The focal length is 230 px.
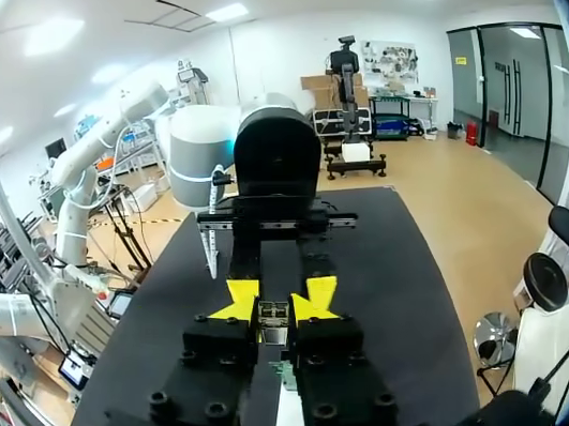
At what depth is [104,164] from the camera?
2449 millimetres

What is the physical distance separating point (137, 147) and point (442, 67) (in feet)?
18.549

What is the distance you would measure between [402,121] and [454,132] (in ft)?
3.818

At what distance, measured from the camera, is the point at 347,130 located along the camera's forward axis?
213.5 centimetres

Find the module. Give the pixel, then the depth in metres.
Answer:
[272, 313], 0.107 metres

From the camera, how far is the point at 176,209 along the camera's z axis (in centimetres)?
251.4

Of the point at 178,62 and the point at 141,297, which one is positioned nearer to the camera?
the point at 141,297

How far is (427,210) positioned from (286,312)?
78.71 inches

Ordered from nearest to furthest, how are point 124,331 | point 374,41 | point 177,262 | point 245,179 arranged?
point 245,179 < point 124,331 < point 177,262 < point 374,41

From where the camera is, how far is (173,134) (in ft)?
0.923

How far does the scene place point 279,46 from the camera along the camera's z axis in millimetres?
2988

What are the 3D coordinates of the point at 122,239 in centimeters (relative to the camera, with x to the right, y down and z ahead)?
(-123.8, 19.8, 140.5)

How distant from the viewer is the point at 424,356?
0.239m

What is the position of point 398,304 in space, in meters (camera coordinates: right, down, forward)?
(0.198, 0.159, 0.334)

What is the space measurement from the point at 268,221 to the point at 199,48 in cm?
426.9

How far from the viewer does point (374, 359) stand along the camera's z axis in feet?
0.866

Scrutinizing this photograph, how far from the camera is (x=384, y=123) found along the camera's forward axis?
3.181 metres
